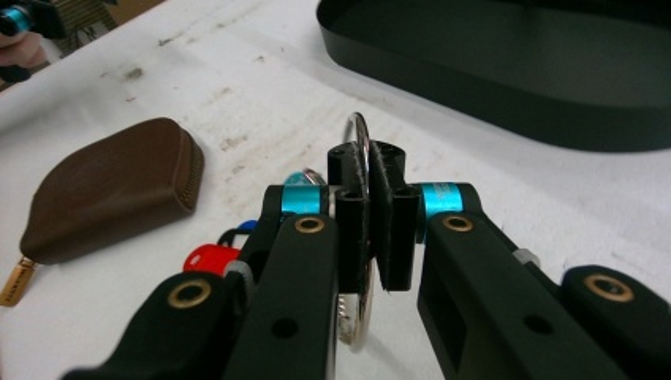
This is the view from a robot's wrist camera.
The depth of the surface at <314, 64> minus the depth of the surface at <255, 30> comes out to -7.3 centimetres.
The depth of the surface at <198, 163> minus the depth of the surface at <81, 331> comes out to 5.1 centimetres.
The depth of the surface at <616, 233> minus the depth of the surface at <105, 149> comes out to -9.0 centimetres.
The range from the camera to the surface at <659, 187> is 15.6 centimetres.
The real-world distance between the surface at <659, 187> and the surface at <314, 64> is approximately 24.3 centimetres.
